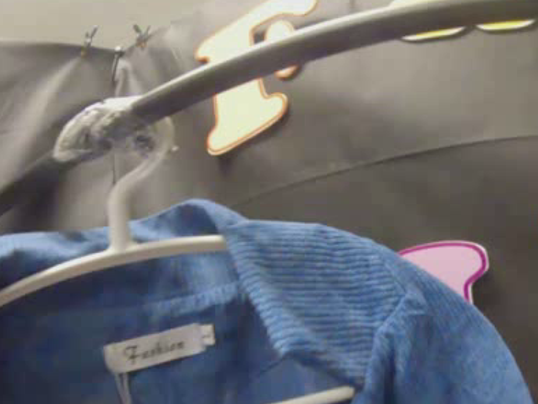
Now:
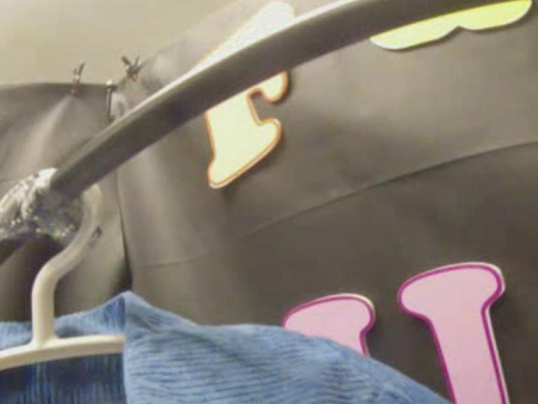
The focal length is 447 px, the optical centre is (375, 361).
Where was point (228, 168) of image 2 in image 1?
[229, 136]
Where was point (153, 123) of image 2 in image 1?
[224, 63]
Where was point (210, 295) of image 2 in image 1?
hidden
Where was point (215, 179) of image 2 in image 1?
[214, 146]
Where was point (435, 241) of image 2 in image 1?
[425, 218]
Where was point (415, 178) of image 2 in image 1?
[412, 159]
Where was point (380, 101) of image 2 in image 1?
[387, 86]
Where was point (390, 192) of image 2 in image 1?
[387, 171]
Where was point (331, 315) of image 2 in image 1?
hidden
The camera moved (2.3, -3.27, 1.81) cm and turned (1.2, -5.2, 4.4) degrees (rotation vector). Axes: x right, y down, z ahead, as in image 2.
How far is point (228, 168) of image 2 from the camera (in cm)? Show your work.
In image 1: (229, 136)
Lens distortion: too large to triangulate
Estimated depth ≈ 59.8 cm
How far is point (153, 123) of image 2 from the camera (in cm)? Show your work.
In image 1: (224, 63)
Lens distortion: too large to triangulate
Estimated depth ≈ 13.1 cm
